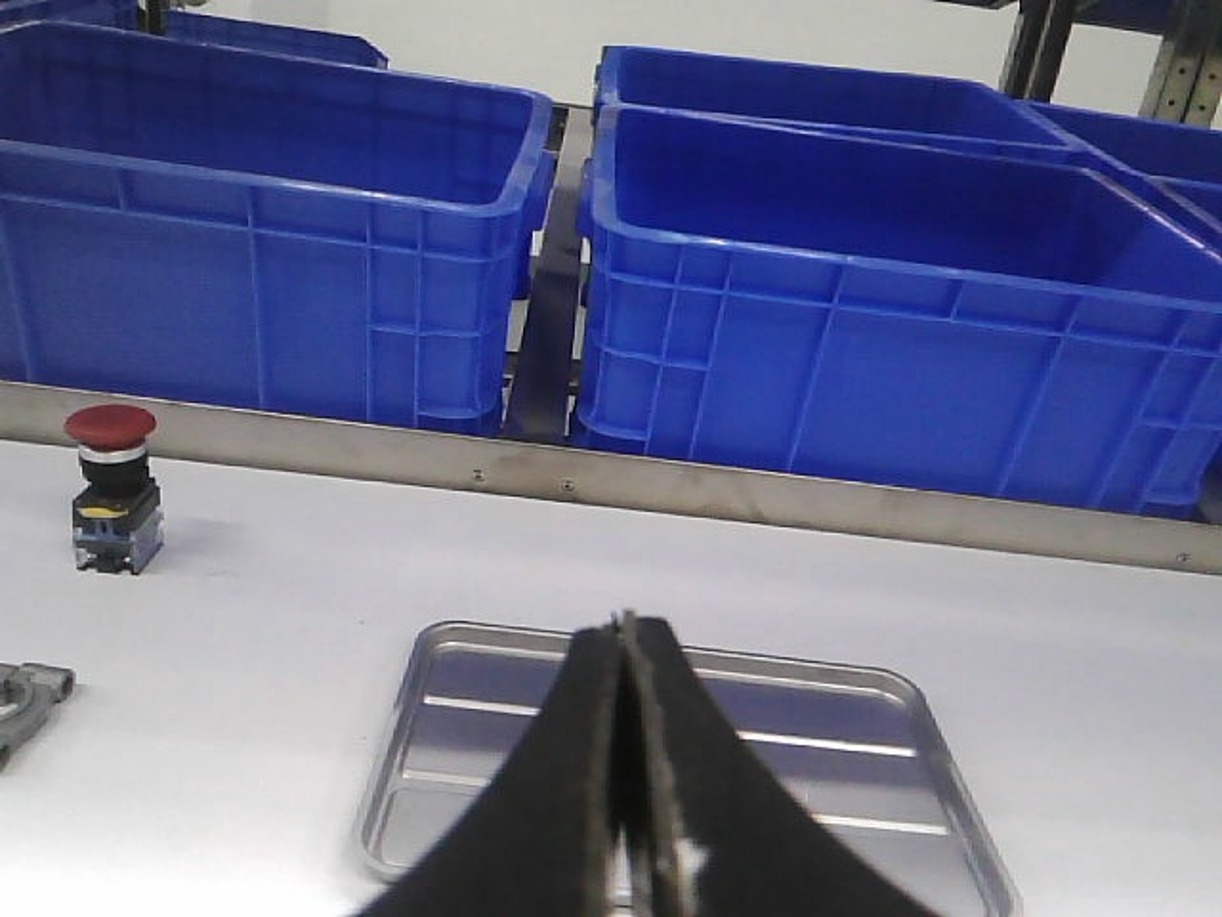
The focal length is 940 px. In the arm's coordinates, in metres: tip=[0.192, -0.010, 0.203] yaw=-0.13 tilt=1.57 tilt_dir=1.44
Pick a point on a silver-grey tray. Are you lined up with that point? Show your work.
Silver-grey tray: at (846, 734)
Spot straight below the gripper: below the image
Gap right in the image: about 0.121 m
Gap up in the image: about 0.252 m
Image right, in the arm's axes = (cos(yaw), sin(yaw)) = (cos(-0.13), sin(-0.13)) = (0.992, -0.130)
Image up, in the arm's axes = (-sin(yaw), cos(yaw)) = (0.130, 0.992)
Move = gap right * image right + gap up * image up = 0.121 * (0.992, -0.130) + 0.252 * (0.130, 0.992) = (0.153, 0.234) m
Target = tip + move = (0.192, -0.010) + (0.153, 0.234) = (0.345, 0.224) m
Distance to move = sqrt(0.153^2 + 0.234^2) = 0.280 m
Lined up (within 0.02 m)? 0.280 >= 0.02, so no
